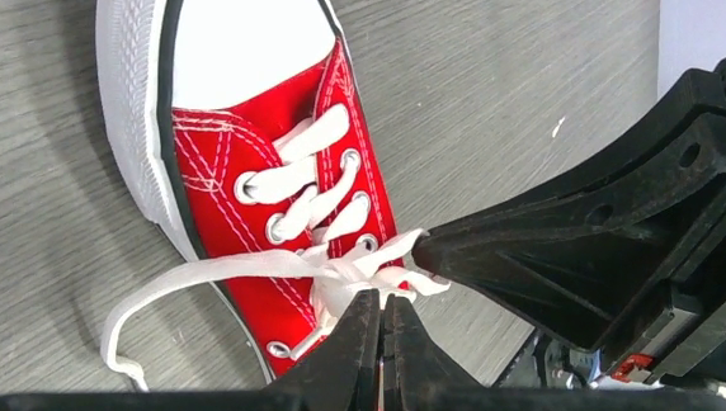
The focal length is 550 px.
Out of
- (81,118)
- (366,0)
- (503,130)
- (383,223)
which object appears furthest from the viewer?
(503,130)

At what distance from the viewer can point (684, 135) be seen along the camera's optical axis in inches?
6.17

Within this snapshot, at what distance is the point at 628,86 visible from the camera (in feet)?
1.80

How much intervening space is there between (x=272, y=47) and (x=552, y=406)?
0.15 m

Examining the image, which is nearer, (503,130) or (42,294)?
(42,294)

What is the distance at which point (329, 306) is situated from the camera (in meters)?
0.18

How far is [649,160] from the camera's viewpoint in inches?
6.55

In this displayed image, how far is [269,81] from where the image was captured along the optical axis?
0.536ft

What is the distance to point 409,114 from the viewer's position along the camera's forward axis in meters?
0.28

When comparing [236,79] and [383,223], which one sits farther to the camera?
[383,223]

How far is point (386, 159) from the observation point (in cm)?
27.7

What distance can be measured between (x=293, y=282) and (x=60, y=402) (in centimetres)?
14.1

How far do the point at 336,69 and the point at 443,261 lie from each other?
0.277ft

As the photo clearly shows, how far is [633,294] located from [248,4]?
151 mm

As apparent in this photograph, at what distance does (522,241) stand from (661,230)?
0.05 meters

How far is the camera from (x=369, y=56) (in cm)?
25.8

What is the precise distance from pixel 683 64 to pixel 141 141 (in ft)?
2.16

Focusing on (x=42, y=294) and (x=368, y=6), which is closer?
(x=42, y=294)

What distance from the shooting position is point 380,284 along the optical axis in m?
0.20

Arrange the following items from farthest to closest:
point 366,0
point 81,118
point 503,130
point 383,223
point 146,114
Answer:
point 503,130
point 366,0
point 383,223
point 81,118
point 146,114

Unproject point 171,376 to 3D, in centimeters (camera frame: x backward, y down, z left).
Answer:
(-20.0, 6.2, 7.0)

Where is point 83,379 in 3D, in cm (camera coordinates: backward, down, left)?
(-17.6, 5.6, 9.0)

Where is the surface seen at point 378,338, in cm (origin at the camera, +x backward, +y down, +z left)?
(-10.7, 2.6, -0.3)
